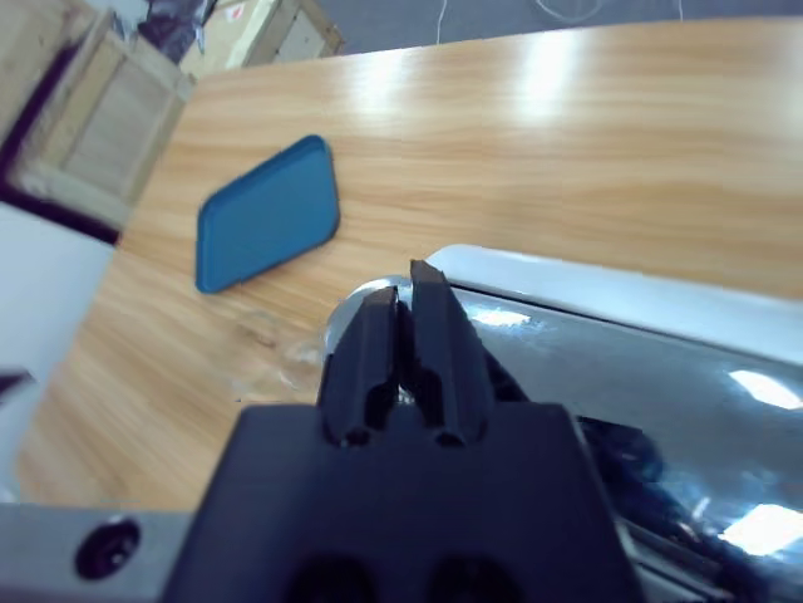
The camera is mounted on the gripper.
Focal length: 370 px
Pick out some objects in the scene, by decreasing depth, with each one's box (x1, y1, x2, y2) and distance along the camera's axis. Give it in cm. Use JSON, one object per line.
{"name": "wooden crate", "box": [181, 0, 343, 79], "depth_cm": 110.5}
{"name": "wooden crate", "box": [8, 11, 192, 229], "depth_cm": 82.2}
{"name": "blue tray", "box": [196, 136, 340, 293], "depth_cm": 48.1}
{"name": "clear plastic object", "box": [216, 310, 324, 405], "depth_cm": 42.9}

